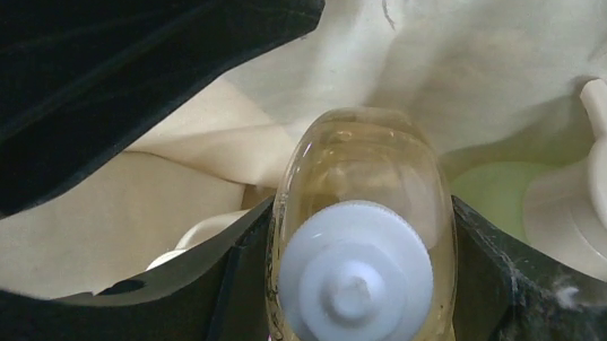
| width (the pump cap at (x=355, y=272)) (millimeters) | 30 |
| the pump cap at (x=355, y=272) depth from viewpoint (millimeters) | 82 |
